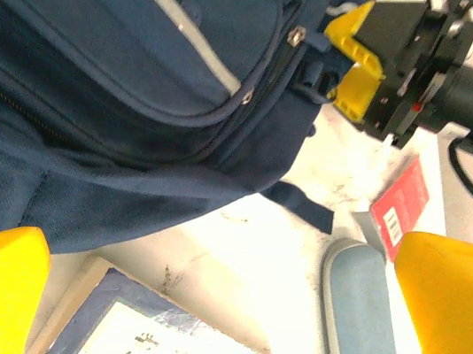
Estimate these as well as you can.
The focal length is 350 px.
Measured horizontally, which side edge of the photo is a longer distance from the zipper teeth seen at x=31, y=117: right or left? Answer: right
If I pad the canvas so the zipper teeth seen at x=31, y=117 ends up centred, which side needs the extra padding, left or right? Answer: left
